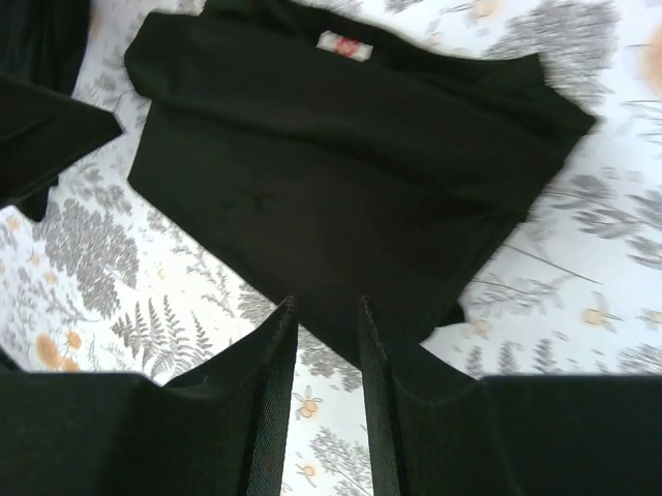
Determine if the end effector, advanced 0.2 m along its pointing direction, would still be short of the black cloth at (x=338, y=178).

no

